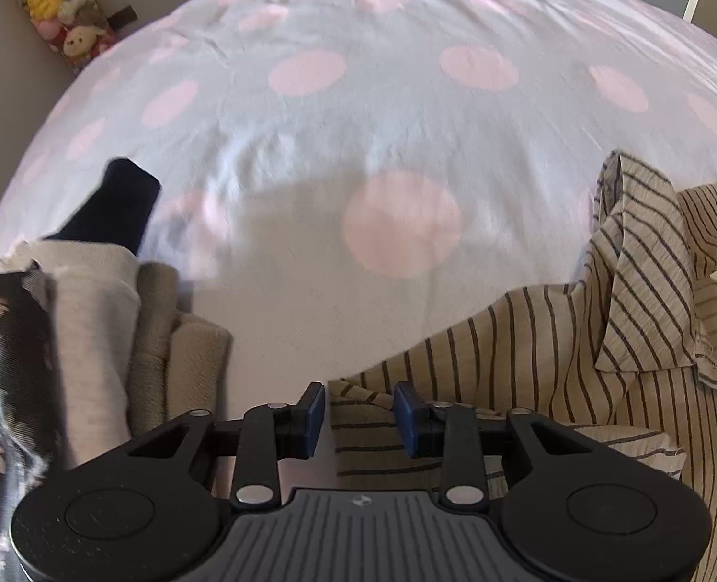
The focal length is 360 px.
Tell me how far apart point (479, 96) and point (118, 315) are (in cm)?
28.4

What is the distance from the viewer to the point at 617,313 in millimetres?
152

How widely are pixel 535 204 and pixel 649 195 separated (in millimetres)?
76

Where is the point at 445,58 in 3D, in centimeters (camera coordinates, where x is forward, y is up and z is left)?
(26.4, 20.9, -7.7)

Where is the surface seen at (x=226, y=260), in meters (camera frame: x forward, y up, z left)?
(0.215, 0.020, 0.083)

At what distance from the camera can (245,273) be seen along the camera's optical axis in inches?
8.25

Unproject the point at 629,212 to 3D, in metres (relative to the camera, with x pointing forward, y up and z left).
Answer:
(0.155, 0.046, -0.153)

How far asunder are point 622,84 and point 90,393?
47.5 centimetres

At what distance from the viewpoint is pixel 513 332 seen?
0.16 m

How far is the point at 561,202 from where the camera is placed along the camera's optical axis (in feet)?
0.66

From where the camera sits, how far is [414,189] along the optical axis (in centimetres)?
21.4

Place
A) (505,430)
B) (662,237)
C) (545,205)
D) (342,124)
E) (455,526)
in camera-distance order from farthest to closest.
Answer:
1. (342,124)
2. (545,205)
3. (662,237)
4. (505,430)
5. (455,526)

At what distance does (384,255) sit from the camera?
20.1 centimetres

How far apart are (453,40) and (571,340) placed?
0.969 feet

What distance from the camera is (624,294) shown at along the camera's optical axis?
0.498 ft

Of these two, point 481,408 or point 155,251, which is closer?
point 481,408

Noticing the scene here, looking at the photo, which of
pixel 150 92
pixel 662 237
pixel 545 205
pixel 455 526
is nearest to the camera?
pixel 455 526

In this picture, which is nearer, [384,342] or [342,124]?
[384,342]

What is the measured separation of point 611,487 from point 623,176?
7.20 inches

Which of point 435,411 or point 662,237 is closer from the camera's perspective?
point 435,411

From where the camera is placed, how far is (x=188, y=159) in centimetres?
25.7

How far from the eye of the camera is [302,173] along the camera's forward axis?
230 mm

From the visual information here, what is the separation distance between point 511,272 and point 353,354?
3.89 inches
